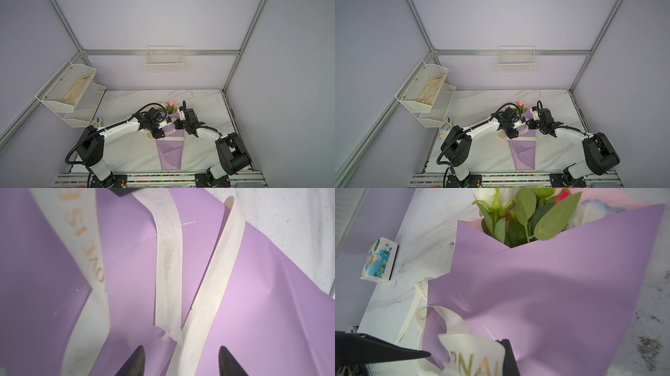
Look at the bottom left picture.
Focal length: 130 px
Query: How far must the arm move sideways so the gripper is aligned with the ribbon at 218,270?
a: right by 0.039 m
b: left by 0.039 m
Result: a
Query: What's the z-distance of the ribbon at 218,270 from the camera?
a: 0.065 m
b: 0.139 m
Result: b
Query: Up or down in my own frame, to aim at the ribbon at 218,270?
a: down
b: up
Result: b
